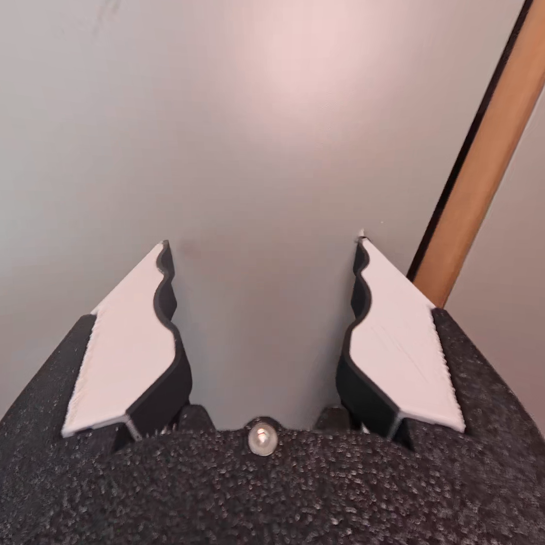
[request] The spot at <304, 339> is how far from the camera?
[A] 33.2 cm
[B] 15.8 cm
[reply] [B]
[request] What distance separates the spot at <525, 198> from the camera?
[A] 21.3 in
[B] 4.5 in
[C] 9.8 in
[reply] [B]
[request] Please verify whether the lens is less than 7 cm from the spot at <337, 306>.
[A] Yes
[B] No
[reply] [B]
